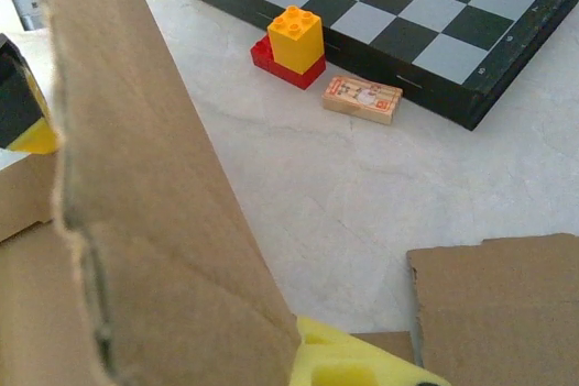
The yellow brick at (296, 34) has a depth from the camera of 343 mm.
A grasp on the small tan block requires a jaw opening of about 32 mm.
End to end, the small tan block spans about 60 mm.
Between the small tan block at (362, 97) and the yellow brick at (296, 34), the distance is 73 mm.
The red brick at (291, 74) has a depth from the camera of 383 mm.
